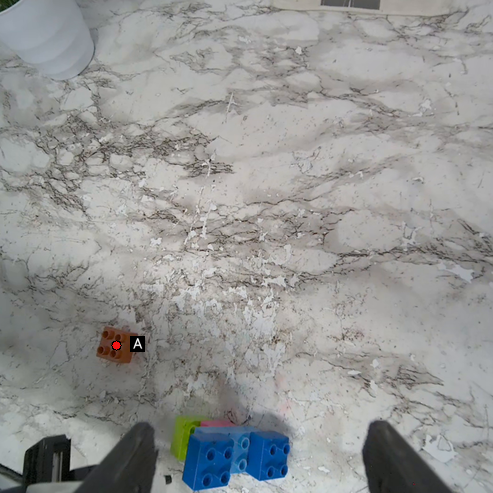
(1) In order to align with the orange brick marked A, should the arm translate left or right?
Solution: Left.
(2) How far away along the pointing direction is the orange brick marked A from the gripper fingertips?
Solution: 206 mm.
